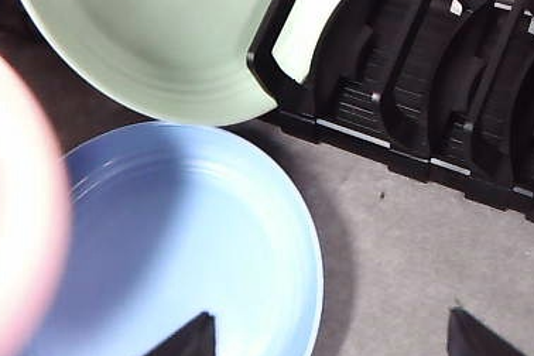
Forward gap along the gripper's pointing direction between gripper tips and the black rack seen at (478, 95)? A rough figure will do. The black rack is 18 cm ahead.
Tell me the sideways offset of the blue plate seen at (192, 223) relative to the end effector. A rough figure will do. For the blue plate: 8 cm left.
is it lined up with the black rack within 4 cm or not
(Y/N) N
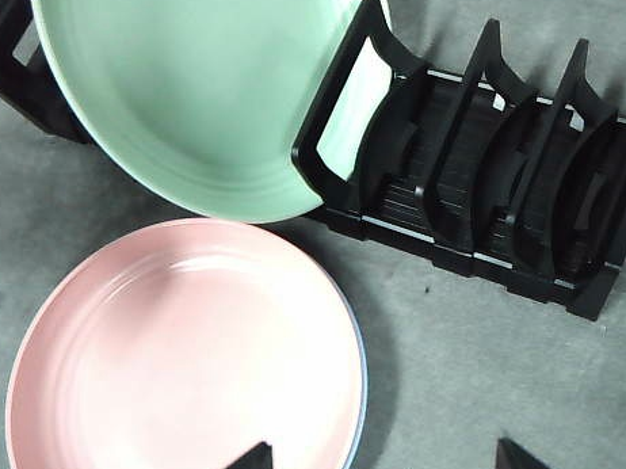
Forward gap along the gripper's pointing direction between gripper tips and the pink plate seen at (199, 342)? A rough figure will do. The pink plate seen at (199, 342) is 23 cm ahead.
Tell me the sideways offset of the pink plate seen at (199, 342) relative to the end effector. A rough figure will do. For the pink plate seen at (199, 342): 11 cm left.
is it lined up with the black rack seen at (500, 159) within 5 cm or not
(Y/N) N
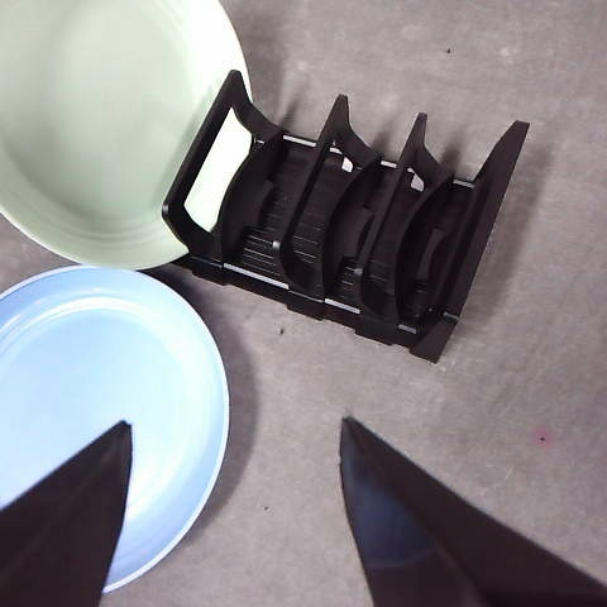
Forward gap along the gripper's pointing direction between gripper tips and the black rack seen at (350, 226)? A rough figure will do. The black rack seen at (350, 226) is 26 cm ahead.
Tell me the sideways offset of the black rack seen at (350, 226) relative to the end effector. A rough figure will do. For the black rack seen at (350, 226): 8 cm right.
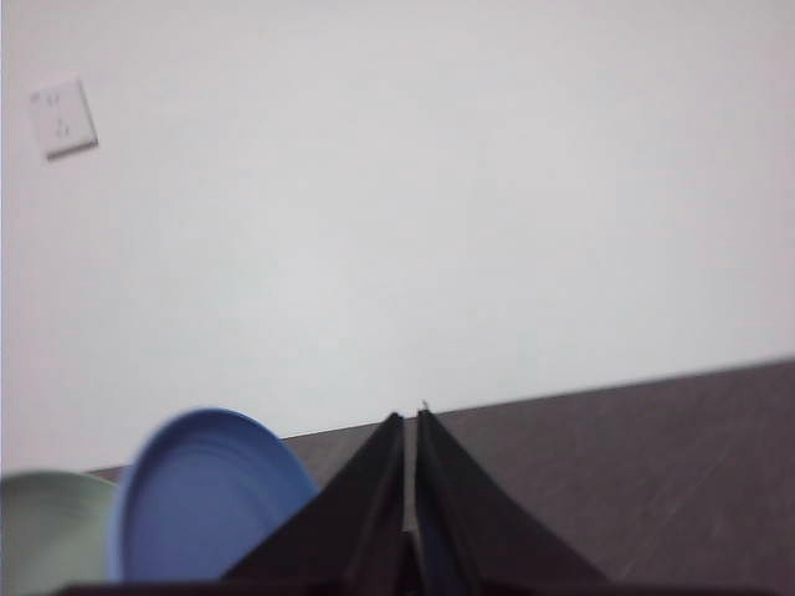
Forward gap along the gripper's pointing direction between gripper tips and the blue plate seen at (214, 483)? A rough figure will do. The blue plate seen at (214, 483) is 19 cm ahead.
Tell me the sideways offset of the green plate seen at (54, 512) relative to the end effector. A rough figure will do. For the green plate seen at (54, 512): 26 cm left.
